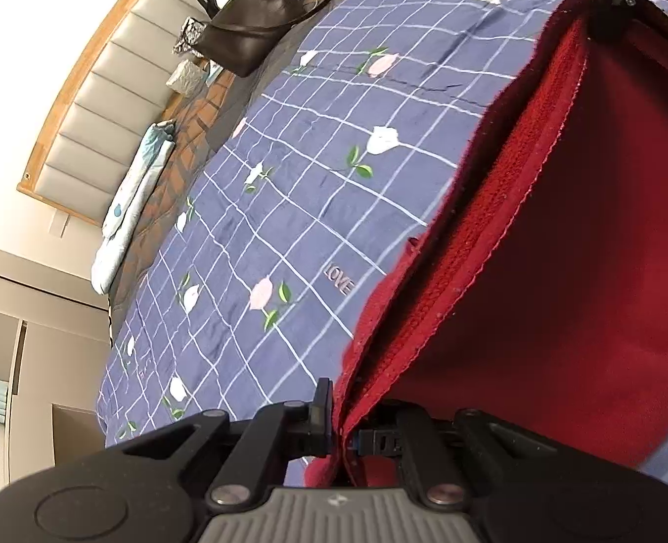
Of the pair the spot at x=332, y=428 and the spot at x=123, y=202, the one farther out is the spot at x=123, y=202.
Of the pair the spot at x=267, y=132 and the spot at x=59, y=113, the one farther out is the spot at x=59, y=113.
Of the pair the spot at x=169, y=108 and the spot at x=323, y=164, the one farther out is the spot at x=169, y=108.
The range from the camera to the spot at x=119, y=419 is sixty-four centimetres.
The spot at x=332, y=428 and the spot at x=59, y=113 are one hundred eighty-seven centimetres apart.
